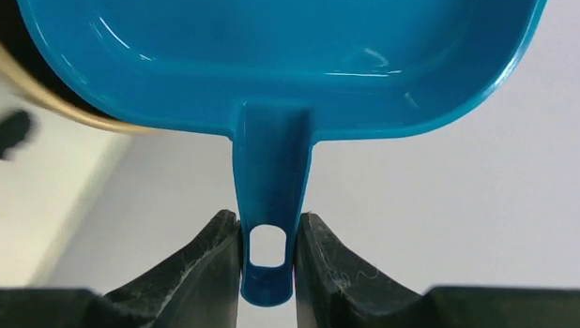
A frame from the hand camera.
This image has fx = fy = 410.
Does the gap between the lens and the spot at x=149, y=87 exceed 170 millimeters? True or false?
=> False.
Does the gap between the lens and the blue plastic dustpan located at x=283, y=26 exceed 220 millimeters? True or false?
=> False.
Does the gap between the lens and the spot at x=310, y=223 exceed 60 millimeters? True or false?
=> True.
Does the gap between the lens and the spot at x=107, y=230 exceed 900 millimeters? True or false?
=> False.
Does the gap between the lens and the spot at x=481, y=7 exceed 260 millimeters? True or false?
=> False.
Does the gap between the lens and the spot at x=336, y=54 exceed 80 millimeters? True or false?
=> True.
